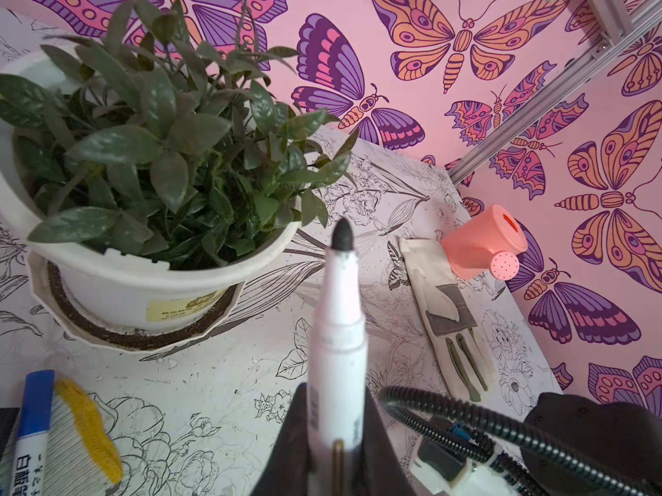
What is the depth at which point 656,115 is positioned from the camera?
506 mm

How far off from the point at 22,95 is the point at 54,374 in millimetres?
165

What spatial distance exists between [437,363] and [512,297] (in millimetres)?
354

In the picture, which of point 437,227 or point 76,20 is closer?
point 76,20

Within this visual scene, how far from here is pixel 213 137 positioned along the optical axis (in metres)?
0.105

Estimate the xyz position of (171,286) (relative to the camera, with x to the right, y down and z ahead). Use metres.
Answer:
(-0.075, 0.017, 0.133)

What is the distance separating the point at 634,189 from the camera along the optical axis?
526mm

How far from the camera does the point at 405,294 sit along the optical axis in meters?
0.447

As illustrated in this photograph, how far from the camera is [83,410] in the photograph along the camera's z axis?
0.190m

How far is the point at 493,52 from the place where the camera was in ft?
1.726

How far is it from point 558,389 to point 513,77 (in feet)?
2.004

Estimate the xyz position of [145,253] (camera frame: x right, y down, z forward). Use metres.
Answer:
(-0.086, 0.002, 0.129)

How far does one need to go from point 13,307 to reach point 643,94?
3.060ft

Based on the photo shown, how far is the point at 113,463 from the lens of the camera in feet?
0.617

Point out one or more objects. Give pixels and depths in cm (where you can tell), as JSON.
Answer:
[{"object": "blue-capped pen", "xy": [34, 412], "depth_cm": 17.4}, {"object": "white pen", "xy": [339, 327]}]

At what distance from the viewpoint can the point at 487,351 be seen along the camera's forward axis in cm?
48.3

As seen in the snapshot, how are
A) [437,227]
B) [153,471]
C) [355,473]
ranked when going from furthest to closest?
1. [437,227]
2. [153,471]
3. [355,473]

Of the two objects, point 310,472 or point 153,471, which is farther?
point 153,471
